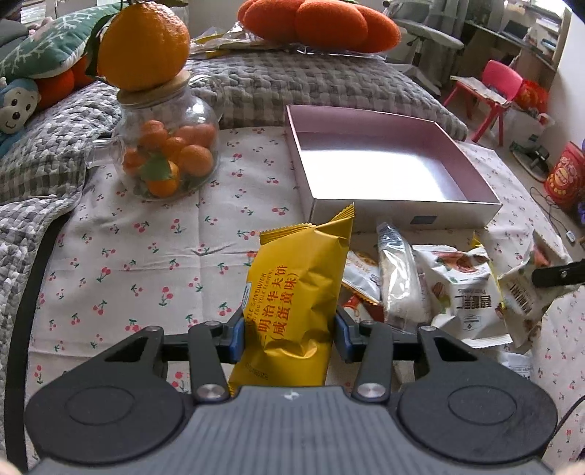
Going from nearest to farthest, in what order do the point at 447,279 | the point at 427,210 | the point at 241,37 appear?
the point at 447,279, the point at 427,210, the point at 241,37

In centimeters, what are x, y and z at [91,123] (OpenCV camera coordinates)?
(-31.0, -19.5, 30.7)

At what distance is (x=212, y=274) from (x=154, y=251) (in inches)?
2.65

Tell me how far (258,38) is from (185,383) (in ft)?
1.94

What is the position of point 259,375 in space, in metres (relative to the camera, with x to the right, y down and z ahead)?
(-0.014, 0.057, 0.113)

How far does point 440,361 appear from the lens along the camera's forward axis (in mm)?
67

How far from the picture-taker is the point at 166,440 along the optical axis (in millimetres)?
41

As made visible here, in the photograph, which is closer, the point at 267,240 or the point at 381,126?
the point at 267,240

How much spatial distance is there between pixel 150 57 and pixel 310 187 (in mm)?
192

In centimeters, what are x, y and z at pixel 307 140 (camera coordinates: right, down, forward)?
(2.4, -15.1, 35.8)

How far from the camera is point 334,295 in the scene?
0.419ft

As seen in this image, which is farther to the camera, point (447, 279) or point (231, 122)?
point (231, 122)

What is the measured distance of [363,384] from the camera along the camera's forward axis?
0.204ft

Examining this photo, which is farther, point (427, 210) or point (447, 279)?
point (427, 210)

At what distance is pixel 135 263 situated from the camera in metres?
0.23

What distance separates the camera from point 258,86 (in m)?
0.35

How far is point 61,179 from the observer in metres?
0.25

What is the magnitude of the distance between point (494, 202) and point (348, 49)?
0.41 m

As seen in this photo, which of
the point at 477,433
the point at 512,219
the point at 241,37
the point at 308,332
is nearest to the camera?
the point at 477,433

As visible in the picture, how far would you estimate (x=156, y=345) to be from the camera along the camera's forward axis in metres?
0.08

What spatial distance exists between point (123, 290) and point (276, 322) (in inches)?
6.97

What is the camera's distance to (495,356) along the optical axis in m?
0.18

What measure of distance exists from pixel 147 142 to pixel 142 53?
0.10m
